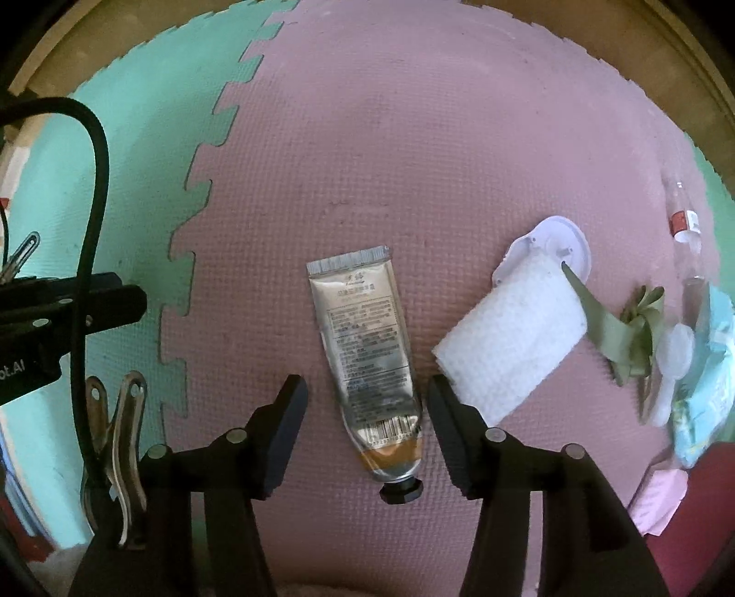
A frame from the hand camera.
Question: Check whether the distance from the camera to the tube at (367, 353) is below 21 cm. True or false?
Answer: true

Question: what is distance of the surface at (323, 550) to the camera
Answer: around 10.7 cm

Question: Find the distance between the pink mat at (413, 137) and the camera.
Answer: around 11.8 cm

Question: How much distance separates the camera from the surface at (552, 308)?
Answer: around 10.1 cm

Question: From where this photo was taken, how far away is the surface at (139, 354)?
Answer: around 11.3 cm

